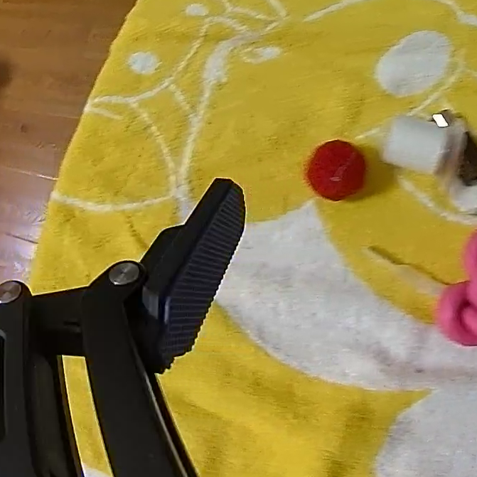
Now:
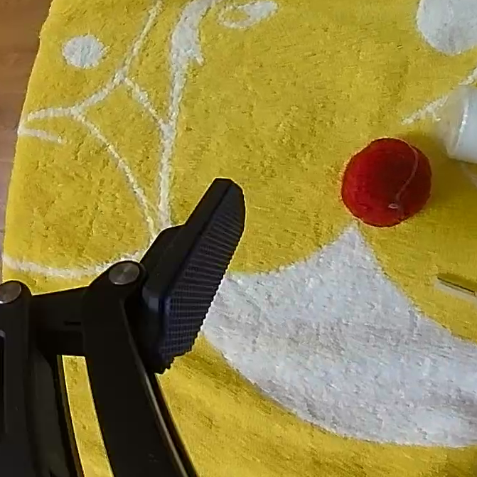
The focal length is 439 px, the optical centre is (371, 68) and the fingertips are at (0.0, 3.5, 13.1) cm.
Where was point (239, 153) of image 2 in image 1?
[241, 142]
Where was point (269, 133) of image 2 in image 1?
[263, 132]
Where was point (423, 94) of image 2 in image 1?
[374, 120]
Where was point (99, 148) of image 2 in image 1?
[145, 127]
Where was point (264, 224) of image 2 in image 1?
[250, 193]
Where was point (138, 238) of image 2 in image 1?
[162, 188]
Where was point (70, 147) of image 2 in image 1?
[123, 123]
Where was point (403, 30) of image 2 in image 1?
[365, 76]
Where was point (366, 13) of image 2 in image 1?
[341, 62]
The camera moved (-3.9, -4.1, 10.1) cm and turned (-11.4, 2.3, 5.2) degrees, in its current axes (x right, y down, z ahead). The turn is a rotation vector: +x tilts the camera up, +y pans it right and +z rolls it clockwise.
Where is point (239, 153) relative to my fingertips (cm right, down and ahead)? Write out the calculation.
In image 1: (241, 142)
Lens distortion: small
Without the rotation = (241, 142) rotated by (11.4, -2.3, -5.2) degrees = (227, 67)
Disparity in y = 67 - 153 = -86 px
Pixels from centre = 67 - 68 = -1 px
Depth = (focal length * move down - pixels from centre * move ahead) / disparity = (439 * (-4.1) - (-1) * 10.1) / (-86) = (-1799.9 - (-10.1)) / (-86) = -1789.8 / (-86) = 20.8 cm
Right of the camera ≈ -6.6 cm
Down from the camera ≈ 4.2 cm
From the fingertips = (right, down, depth) - fingertips = (-6.6, 4.2, 20.8) - (0.0, 3.5, 13.1) = (-6.6, 0.7, 7.7) cm
Between the fingers? no
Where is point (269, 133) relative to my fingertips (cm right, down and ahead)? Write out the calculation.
In image 1: (263, 132)
Lens distortion: small
Without the rotation = (263, 132) rotated by (11.4, -2.3, -5.2) degrees = (248, 55)
Disparity in y = 55 - 133 = -78 px
Pixels from centre = 55 - 68 = -13 px
Depth = (focal length * move down - pixels from centre * move ahead) / disparity = (439 * (-4.1) - (-13) * 10.1) / (-78) = (-1799.9 - (-131.3)) / (-78) = -1668.6 / (-78) = 21.4 cm
Right of the camera = (x - centre x) * depth / focal length = (269 - 371) * 21.4 / 439 = -5.0 cm
Down from the camera = (y - centre y) * depth / focal length = (133 - 68) * 21.4 / 439 = 3.2 cm
From the fingertips = (right, down, depth) - fingertips = (-5.0, 3.2, 21.4) - (0.0, 3.5, 13.1) = (-5.0, -0.3, 8.3) cm
Between the fingers? no
